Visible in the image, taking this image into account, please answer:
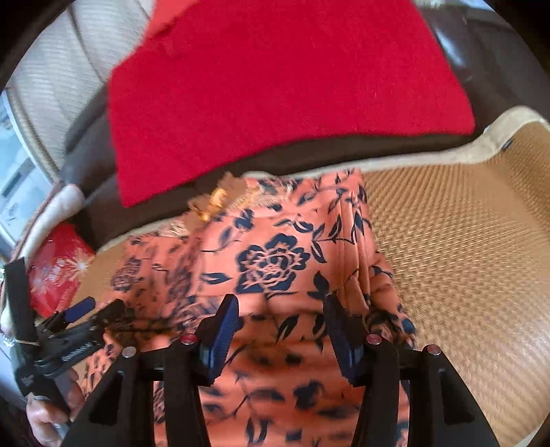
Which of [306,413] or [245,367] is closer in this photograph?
[306,413]

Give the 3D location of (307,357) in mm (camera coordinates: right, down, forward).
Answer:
(22, 88, 139)

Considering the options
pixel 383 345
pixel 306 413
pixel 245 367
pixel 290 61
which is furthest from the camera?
pixel 290 61

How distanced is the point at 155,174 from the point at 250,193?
28.4cm

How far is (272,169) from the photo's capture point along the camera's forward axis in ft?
1.235

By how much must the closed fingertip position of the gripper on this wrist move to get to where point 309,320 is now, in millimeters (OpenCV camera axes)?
(24, 27, 29)

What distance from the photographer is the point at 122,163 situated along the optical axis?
416mm

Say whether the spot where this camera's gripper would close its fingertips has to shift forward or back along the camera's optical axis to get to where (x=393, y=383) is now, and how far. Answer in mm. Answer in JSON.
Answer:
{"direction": "back", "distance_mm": 82}

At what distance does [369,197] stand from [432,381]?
0.241 metres

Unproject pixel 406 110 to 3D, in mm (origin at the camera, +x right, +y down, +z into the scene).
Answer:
(239, -241, 285)

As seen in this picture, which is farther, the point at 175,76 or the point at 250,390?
the point at 175,76

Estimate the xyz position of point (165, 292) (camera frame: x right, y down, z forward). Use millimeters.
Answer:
(-149, 69, 248)

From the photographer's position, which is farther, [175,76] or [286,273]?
[175,76]

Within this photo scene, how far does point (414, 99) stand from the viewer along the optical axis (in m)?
0.273

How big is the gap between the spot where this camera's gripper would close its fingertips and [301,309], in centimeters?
4.6

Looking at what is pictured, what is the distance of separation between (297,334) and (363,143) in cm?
33.0

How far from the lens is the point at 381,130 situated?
311 mm

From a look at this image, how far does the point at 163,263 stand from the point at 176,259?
30mm

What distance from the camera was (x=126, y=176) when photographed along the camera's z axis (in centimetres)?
42.7

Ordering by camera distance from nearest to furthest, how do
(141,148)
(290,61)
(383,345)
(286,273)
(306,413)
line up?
1. (383,345)
2. (306,413)
3. (286,273)
4. (290,61)
5. (141,148)

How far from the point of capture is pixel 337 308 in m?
0.098

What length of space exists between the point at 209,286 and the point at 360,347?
17.6 cm

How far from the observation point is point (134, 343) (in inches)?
7.28

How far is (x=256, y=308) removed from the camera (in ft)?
0.594

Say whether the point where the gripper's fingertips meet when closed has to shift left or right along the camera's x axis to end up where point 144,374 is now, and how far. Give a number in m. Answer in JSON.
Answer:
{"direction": "left", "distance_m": 0.052}

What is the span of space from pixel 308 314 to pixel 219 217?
0.170 metres

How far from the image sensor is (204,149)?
38.1 cm
